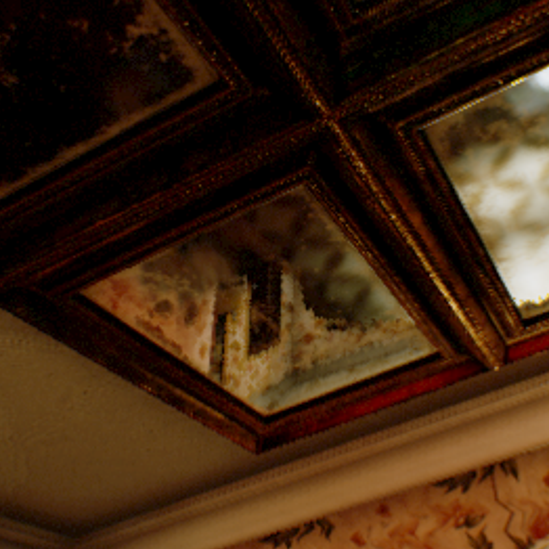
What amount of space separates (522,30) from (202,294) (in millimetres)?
1086

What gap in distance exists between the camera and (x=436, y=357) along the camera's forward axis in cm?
236

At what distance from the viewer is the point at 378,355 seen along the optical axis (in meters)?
2.33

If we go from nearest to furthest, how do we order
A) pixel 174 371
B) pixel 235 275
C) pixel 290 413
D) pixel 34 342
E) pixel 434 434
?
pixel 235 275
pixel 34 342
pixel 174 371
pixel 290 413
pixel 434 434

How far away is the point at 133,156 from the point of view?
1.43 metres

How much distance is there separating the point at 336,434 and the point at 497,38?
1956mm

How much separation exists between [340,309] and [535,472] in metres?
1.12

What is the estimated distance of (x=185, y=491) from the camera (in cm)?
314

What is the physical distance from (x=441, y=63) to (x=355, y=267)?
0.73 meters

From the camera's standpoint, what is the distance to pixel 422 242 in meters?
1.76

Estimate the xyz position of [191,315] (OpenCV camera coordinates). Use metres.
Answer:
(-0.24, 0.11, 1.99)

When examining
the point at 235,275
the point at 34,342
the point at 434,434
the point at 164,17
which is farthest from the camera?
the point at 434,434

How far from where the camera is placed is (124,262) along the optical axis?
172 cm

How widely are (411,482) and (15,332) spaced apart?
1645mm

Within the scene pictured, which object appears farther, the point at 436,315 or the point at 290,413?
the point at 290,413

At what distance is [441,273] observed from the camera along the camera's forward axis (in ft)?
6.21

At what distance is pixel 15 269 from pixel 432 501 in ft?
6.16

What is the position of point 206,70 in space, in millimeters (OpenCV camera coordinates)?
(-136, -412, 1302)

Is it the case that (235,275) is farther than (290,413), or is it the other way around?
(290,413)

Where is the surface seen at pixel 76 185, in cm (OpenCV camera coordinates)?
(-44, -20, 148)

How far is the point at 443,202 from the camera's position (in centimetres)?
169

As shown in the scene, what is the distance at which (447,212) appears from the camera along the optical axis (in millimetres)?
1725

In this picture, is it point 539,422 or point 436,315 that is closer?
point 436,315
